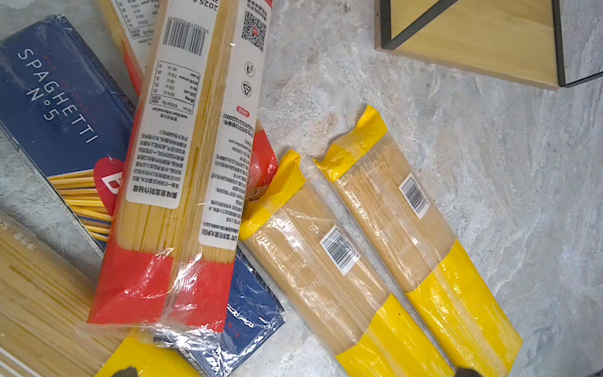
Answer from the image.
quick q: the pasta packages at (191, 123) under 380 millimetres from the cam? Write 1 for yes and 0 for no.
1

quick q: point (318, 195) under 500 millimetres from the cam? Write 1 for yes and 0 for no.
1

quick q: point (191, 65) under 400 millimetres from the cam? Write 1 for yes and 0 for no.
1

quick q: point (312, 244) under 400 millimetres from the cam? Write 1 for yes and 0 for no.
1

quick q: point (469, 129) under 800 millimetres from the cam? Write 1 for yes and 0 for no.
1

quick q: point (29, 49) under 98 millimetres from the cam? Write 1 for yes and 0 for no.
0

